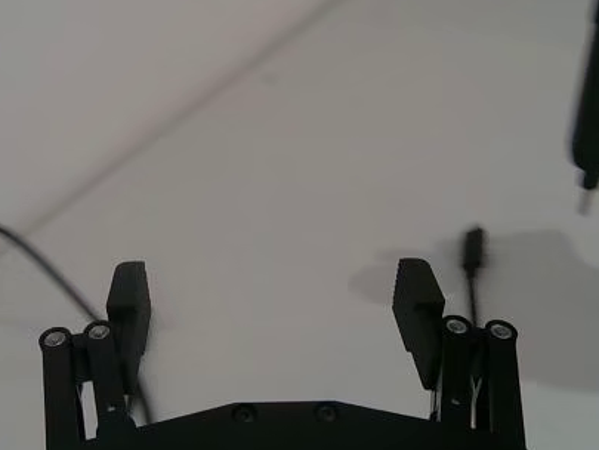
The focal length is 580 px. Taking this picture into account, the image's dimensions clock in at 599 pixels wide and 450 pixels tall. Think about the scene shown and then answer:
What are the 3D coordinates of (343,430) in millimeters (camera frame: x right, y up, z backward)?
(8, -38, -111)

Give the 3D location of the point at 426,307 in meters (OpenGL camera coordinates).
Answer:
(0.035, -0.022, -0.163)

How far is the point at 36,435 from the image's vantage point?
0.345 metres

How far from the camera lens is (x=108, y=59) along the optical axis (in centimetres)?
47.2

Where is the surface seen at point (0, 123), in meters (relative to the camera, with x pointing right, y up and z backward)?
(-0.219, 0.074, -0.407)

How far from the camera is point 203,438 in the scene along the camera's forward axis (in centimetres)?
10.9

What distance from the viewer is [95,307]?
407 mm

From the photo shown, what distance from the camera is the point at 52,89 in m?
0.435

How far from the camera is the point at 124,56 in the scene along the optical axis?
484 mm

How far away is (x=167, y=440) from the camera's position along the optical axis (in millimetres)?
108

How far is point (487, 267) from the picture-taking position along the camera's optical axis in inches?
15.40

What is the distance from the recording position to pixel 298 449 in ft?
0.354
